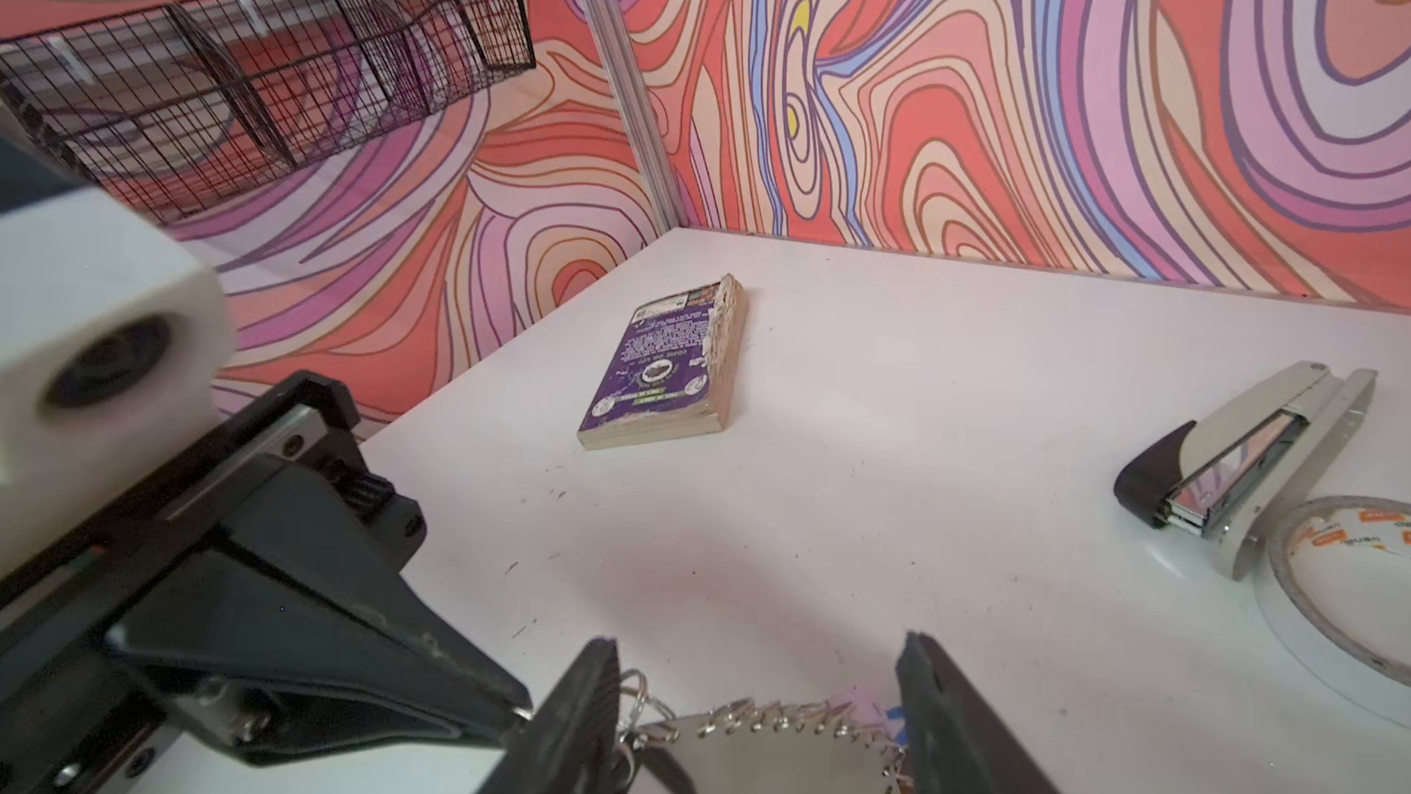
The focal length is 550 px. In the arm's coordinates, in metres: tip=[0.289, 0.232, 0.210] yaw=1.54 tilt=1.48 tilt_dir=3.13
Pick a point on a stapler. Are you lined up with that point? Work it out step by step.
Stapler: at (1226, 472)
Where the gripper would land if lowered vertically: below the image
Gap right in the image ≈ 0.217 m
Gap up in the image ≈ 0.155 m
Image right, in the arm's axes = (cos(yaw), sin(yaw)) = (cos(1.54), sin(1.54)) = (0.031, 1.000)
Image up, in the arm's axes = (-sin(yaw), cos(yaw)) = (-1.000, 0.031)
Move = gap right * image right + gap up * image up = 0.217 * (0.031, 1.000) + 0.155 * (-1.000, 0.031) = (-0.148, 0.222) m
Goal = tip + move = (0.289, 0.232) + (-0.148, 0.222) = (0.141, 0.454) m
Length of the move = sqrt((-0.148)^2 + 0.222^2) = 0.267 m
Lined up (within 0.02 m)? 0.267 >= 0.02, so no
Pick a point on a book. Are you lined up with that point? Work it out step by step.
Book: at (665, 391)
Where the gripper would land if lowered vertically: below the image
Gap right in the image ≈ -0.112 m
Gap up in the image ≈ 0.335 m
Image right, in the arm's axes = (cos(yaw), sin(yaw)) = (cos(1.54), sin(1.54)) = (0.031, 1.000)
Image up, in the arm's axes = (-sin(yaw), cos(yaw)) = (-1.000, 0.031)
Move = gap right * image right + gap up * image up = -0.112 * (0.031, 1.000) + 0.335 * (-1.000, 0.031) = (-0.338, -0.102) m
Goal = tip + move = (0.289, 0.232) + (-0.338, -0.102) = (-0.049, 0.130) m
Length of the move = sqrt((-0.338)^2 + (-0.102)^2) = 0.353 m
Lined up (within 0.02 m)? 0.353 >= 0.02, so no
